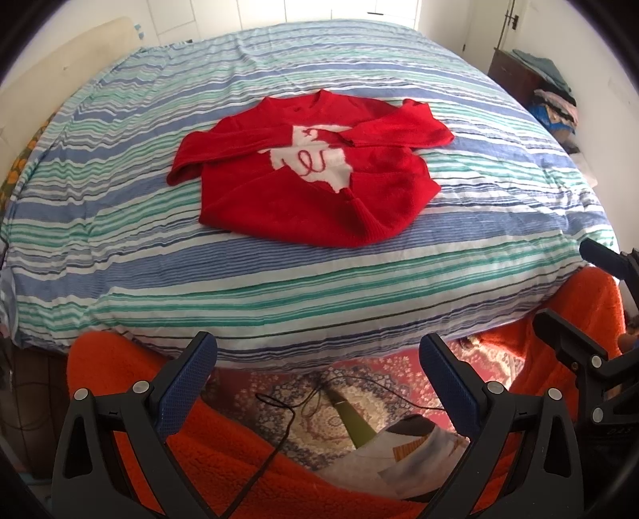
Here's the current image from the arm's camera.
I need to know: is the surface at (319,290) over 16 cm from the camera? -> Yes
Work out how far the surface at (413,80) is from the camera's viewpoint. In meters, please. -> Roughly 0.504 m
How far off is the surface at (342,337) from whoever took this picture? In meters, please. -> Roughly 0.258 m
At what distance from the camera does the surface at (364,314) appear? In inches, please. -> Roughly 10.2 in
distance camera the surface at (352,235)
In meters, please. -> Roughly 0.292 m
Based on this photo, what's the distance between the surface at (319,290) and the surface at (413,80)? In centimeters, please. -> Roughly 64.1 cm
